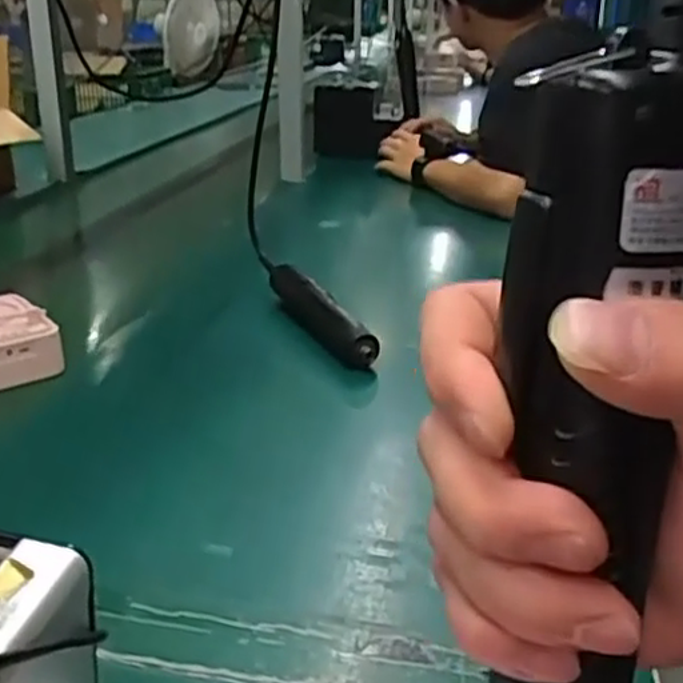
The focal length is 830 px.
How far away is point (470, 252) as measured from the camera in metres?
1.283

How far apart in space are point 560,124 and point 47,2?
0.861 metres

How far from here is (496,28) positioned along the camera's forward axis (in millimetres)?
1354

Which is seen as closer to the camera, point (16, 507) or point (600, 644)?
point (600, 644)

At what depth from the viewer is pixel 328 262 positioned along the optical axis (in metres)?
1.288

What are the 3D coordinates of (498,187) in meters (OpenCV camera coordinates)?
(0.235, -0.232, 1.246)

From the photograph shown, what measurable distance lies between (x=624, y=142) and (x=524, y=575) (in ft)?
4.419

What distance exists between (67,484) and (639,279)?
2.329 feet

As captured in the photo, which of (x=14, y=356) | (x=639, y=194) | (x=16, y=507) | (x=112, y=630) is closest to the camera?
(x=639, y=194)

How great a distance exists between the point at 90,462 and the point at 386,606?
412 millimetres

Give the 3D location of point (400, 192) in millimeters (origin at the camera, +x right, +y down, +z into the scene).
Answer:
(101, -254, 1410)

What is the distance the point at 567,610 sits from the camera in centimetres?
18.5

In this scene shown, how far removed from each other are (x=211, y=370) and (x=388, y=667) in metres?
0.375

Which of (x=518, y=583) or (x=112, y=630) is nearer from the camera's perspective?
(x=518, y=583)

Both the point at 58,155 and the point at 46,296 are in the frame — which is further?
the point at 58,155

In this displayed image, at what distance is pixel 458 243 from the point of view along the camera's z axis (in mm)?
1281

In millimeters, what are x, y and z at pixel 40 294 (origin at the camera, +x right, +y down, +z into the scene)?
(-444, -70, 1216)

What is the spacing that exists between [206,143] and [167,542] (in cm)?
162.9

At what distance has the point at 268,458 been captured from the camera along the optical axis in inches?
30.29

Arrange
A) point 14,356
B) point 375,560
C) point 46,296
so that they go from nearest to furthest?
point 375,560
point 14,356
point 46,296

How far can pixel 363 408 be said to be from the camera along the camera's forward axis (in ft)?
2.429

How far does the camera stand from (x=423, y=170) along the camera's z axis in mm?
1408

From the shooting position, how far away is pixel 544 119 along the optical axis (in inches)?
52.02
